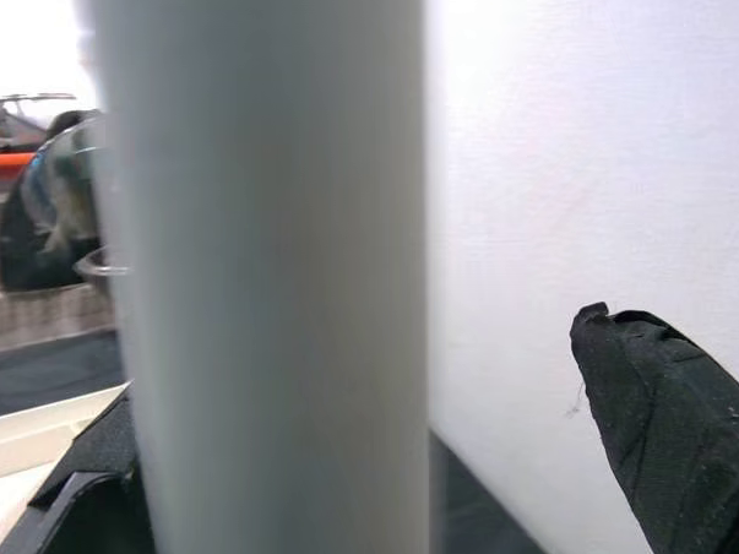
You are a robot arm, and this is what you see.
Measured from the camera, the surface at column 717, row 81 sits behind the surface at column 684, row 439 by 15.6 centimetres.
The surface at column 32, row 332 sits 99.7 centimetres from the camera.
The image puts the surface at column 631, row 177 at a depth of 27.4 centimetres.
The camera's distance to the surface at column 287, row 515 comes out to 4.6 centimetres.
Comparing how far the surface at column 289, row 11 and the surface at column 689, row 128 are from the camera, the farther is the surface at column 689, row 128.
The surface at column 717, row 81 and the surface at column 689, row 128 are 2.2 centimetres apart.
